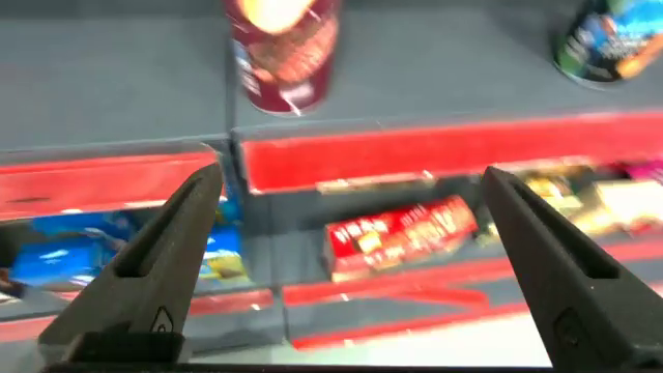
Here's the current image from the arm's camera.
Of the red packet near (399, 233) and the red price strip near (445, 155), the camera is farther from the red packet.
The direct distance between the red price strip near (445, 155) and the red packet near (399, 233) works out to 0.295 metres.
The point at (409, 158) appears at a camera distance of 0.261 metres.
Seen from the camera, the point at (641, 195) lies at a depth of 0.519 metres.
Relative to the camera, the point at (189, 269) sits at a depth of 0.094 metres.
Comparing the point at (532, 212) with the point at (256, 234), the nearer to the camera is the point at (532, 212).
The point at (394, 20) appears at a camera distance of 0.304 metres.
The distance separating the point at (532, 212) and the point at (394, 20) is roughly 0.259 metres.
